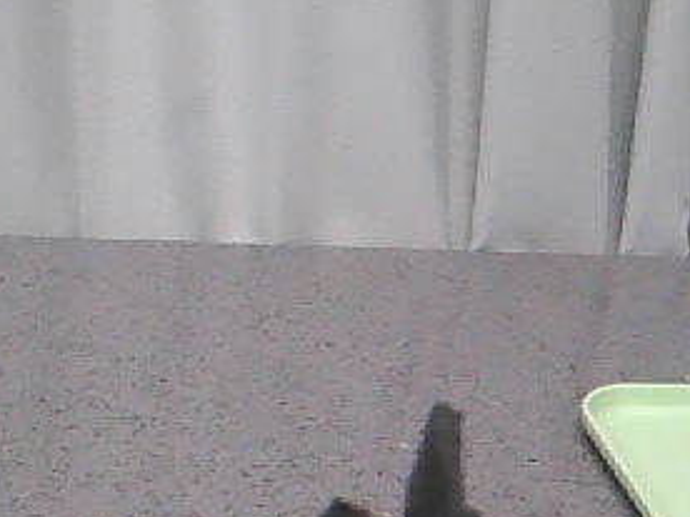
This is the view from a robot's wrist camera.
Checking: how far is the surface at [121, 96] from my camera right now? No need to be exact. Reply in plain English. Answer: It's 79 centimetres away.
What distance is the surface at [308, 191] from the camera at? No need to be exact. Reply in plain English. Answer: Approximately 82 centimetres.
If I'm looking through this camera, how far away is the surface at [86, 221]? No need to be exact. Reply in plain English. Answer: It's roughly 81 centimetres from the lens.
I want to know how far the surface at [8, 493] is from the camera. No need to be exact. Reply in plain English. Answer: 51 centimetres or so.
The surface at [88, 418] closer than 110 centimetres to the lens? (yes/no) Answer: yes
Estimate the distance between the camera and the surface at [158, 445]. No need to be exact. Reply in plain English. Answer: Close to 56 centimetres.
